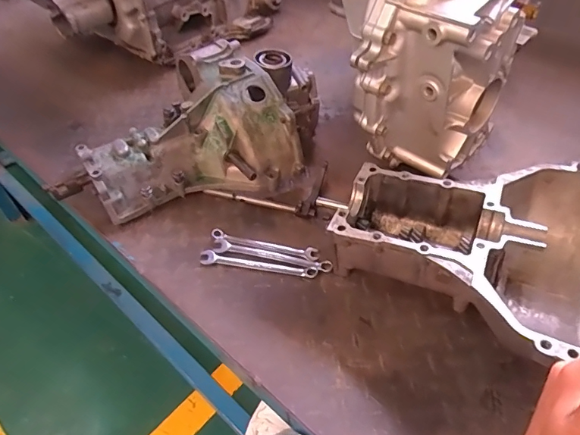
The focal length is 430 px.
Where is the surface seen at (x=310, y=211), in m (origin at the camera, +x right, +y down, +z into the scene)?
(0.030, -0.009, 0.637)

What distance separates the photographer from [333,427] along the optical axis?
44.7 cm

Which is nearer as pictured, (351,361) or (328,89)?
(351,361)

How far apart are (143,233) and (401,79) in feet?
1.36

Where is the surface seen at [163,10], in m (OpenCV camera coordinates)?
(-0.260, -0.425, 0.877)

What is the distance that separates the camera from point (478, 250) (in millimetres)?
458

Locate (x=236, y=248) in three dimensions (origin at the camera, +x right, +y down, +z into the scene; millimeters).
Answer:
(-76, 43, 602)

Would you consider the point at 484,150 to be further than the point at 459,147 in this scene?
Yes

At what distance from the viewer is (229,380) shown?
121.7 cm

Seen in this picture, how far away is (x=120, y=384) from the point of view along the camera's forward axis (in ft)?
3.81

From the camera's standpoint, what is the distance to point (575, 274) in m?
0.56

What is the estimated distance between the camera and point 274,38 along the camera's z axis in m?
1.05

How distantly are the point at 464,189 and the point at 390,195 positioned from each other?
9.6 centimetres

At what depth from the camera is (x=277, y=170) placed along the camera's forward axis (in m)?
0.67

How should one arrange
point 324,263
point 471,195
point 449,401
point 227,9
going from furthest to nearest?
point 227,9 > point 324,263 > point 471,195 > point 449,401

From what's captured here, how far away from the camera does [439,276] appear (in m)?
0.47

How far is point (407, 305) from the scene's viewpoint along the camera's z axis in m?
0.55

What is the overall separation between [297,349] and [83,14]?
727 millimetres

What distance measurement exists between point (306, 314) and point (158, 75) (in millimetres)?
651

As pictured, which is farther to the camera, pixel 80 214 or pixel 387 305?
pixel 80 214

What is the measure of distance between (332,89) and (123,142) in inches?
17.79

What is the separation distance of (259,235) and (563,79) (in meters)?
0.76

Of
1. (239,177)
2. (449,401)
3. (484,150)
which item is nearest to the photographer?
(449,401)
